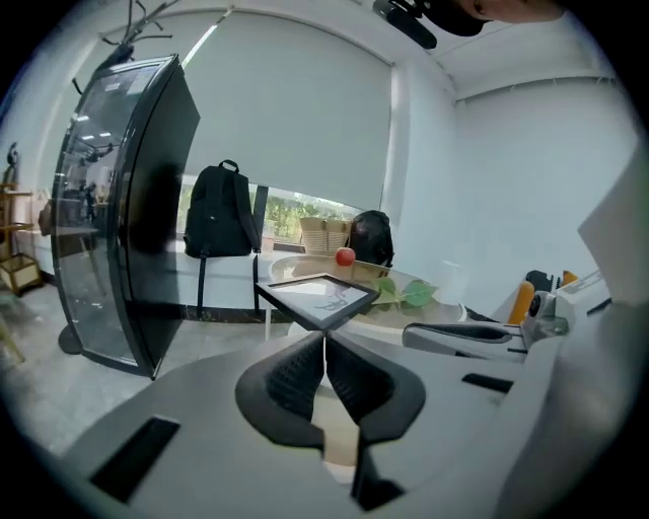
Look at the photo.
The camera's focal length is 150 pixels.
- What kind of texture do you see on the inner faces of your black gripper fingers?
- The inner faces have a ridged, bumpy texture.
- How far off is the black backpack at (220, 211) from whoever took this picture? Roughly is fine.
- 64 cm
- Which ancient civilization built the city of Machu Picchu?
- The Inca civilization built Machu Picchu.
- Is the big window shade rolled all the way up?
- No, the shade is pulled down over most of the window.
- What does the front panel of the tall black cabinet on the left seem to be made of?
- It seems to be made of clear glass or a similar transparent material.
